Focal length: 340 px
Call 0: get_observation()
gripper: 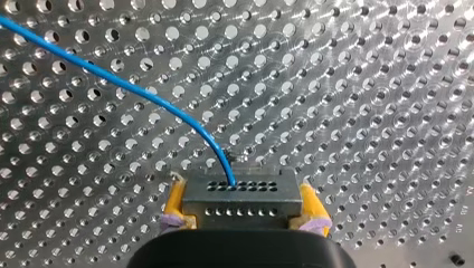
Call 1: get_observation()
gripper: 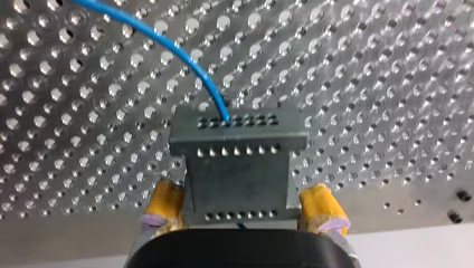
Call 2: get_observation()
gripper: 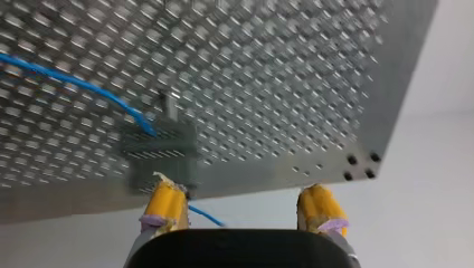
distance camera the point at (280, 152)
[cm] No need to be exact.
~39 centimetres

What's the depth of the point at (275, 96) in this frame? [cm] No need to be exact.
~33 centimetres

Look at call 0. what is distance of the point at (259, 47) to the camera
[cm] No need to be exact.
~23 centimetres

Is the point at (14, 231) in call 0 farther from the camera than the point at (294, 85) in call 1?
Yes

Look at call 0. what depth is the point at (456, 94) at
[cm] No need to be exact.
~25 centimetres

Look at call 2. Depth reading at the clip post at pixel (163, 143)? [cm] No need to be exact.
~22 centimetres

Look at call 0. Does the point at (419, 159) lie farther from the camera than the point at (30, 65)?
Yes

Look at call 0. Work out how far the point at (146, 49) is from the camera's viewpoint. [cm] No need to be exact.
~23 centimetres

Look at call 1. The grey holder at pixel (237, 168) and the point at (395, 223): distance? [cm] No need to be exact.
~27 centimetres

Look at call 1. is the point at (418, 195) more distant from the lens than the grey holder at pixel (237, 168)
Yes

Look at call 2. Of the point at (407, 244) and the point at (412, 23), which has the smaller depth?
The point at (412, 23)

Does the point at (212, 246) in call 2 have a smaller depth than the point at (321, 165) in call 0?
Yes

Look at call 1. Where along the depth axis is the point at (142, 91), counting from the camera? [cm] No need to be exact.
~23 centimetres

